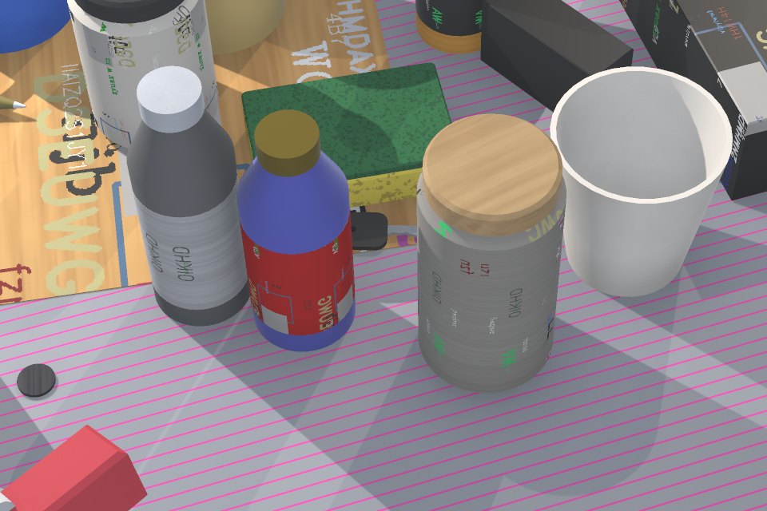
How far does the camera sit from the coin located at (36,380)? 35.7 in
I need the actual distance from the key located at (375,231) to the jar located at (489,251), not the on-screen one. 6.6 in
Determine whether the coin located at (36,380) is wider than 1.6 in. nope
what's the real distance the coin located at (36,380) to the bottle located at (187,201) 5.4 in
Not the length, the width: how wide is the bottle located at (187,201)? 2.0 in
